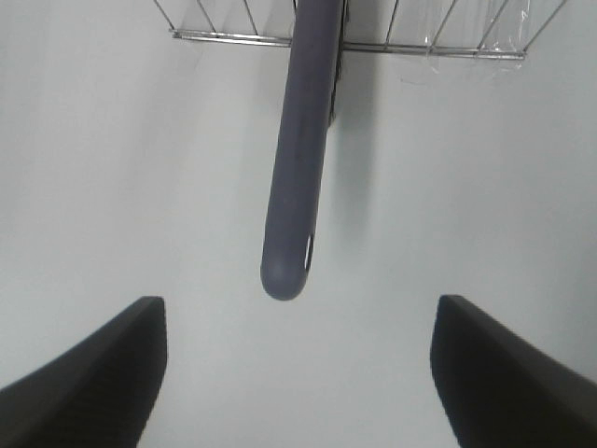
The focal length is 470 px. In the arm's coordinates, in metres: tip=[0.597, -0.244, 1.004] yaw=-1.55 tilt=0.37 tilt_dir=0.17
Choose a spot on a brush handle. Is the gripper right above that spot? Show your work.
Brush handle: at (313, 53)
Where the gripper would land: (307, 263)
Offset right in the image ≈ 0.004 m
Offset up in the image ≈ 0.124 m
Image right, in the arm's axes = (cos(yaw), sin(yaw)) = (cos(-1.55), sin(-1.55)) = (0.021, -1.000)
Image up, in the arm's axes = (-sin(yaw), cos(yaw)) = (1.000, 0.021)
Move = offset right × image right + offset up × image up = 0.004 × (0.021, -1.000) + 0.124 × (1.000, 0.021) = (0.124, -0.001) m
Target = tip + move = (0.597, -0.244) + (0.124, -0.001) = (0.721, -0.245) m
Distance to move = √(0.124² + (-0.001)²) = 0.124 m
Lined up (within 0.02 m)? 0.124 ≥ 0.02, so no
